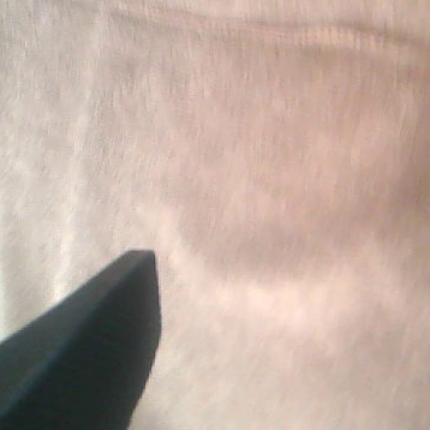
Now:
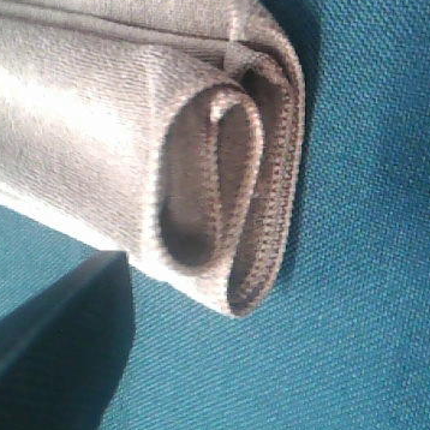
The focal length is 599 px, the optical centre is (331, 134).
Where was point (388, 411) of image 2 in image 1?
out of view
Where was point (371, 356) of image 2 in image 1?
out of view
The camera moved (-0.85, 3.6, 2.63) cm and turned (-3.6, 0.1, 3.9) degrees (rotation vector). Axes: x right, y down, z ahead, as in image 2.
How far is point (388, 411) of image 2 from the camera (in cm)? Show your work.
Same point in image 1: out of view, so can't triangulate
Depth by eye ≈ 18.6 cm
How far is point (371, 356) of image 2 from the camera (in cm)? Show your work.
Same point in image 1: out of view, so can't triangulate
Depth by eye ≈ 18.7 cm
